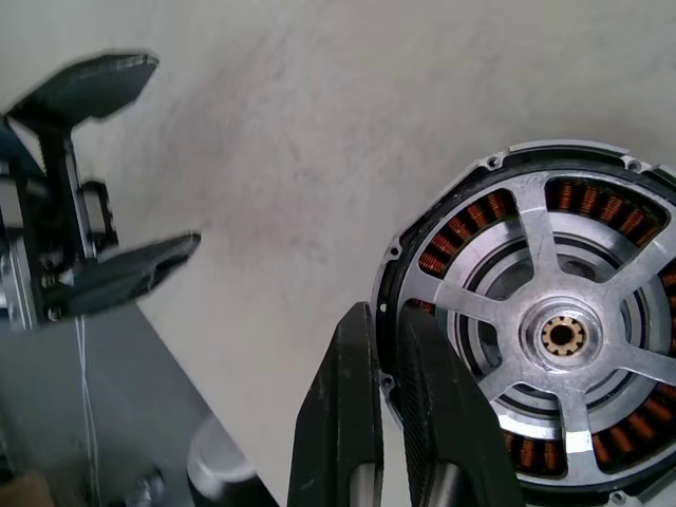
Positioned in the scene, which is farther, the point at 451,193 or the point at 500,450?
the point at 451,193

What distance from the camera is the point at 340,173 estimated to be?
7.85 inches

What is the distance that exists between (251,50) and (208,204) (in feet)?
0.30

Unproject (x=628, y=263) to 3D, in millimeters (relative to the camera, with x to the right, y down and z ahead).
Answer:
(63, 4, 87)

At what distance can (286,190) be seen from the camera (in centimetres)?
21.6

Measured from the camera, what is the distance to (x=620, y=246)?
0.302 ft

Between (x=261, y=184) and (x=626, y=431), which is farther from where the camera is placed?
(x=261, y=184)

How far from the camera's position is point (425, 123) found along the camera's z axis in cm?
17.6

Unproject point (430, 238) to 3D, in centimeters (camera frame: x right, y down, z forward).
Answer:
(2.3, -0.2, 9.6)

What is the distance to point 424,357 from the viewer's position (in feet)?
0.24

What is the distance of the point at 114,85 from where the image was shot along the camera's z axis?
16.4 centimetres

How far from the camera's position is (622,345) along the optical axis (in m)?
0.09

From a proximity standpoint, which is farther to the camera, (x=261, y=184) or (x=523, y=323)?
(x=261, y=184)

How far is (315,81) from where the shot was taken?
0.678 ft

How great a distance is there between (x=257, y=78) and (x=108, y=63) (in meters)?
0.09

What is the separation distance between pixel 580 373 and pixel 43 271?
0.613 feet
